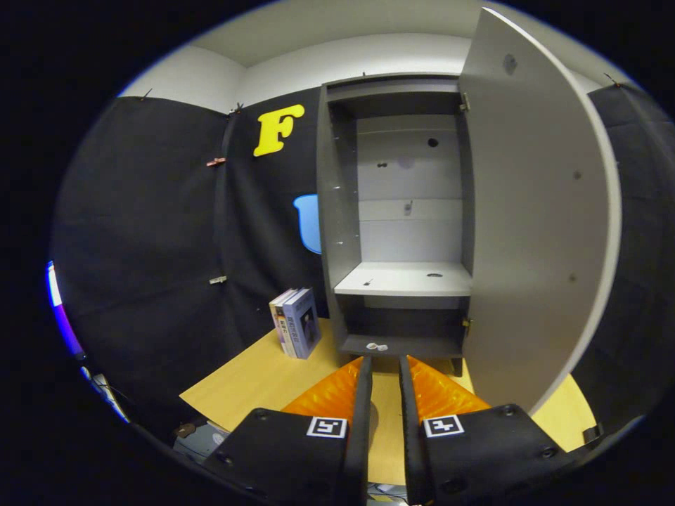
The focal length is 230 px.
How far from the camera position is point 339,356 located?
700mm

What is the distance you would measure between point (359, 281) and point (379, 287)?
0.071 meters

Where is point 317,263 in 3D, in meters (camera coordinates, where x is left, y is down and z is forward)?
(0.089, 0.050, 1.002)

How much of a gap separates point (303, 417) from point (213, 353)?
1225 millimetres

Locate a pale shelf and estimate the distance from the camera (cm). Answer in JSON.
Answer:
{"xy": [406, 280], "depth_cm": 55.4}

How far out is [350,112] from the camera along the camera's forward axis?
23.21 inches

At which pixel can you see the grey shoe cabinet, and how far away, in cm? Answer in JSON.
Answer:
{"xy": [339, 211], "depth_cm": 58.4}

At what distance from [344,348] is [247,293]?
72.8cm

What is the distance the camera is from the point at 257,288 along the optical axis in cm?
109.4

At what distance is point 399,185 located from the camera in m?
0.702

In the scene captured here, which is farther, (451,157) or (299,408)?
(451,157)

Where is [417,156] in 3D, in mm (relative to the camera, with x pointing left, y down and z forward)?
(-242, -366, 657)

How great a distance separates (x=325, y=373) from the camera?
1.999 feet

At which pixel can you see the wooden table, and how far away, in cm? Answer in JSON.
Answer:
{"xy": [261, 383], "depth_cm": 56.2}

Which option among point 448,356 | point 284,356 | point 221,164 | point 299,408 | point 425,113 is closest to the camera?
point 299,408

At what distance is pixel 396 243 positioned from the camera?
74.9 centimetres

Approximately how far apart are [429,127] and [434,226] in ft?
1.296

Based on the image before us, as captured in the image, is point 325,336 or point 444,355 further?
point 325,336

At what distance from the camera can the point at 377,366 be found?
619 millimetres

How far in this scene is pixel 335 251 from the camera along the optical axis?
1.826 feet
